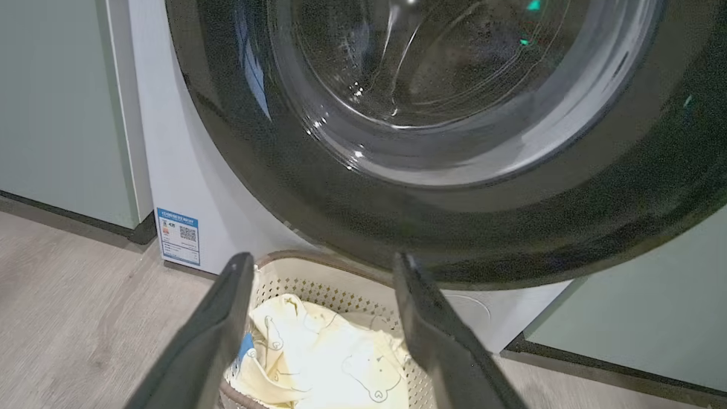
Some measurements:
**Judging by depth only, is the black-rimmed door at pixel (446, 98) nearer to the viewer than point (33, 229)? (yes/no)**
Yes.

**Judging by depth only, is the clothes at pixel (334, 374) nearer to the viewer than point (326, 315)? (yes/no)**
Yes.

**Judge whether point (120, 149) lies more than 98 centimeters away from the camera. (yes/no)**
No.

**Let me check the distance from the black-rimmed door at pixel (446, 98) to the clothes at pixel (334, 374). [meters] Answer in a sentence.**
Between the black-rimmed door at pixel (446, 98) and the clothes at pixel (334, 374), the distance is 0.356 meters.

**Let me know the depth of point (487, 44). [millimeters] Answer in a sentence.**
Point (487, 44) sits 374 millimeters from the camera.

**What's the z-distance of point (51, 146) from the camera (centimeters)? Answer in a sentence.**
The estimated depth of point (51, 146) from the camera is 47.1 centimeters.

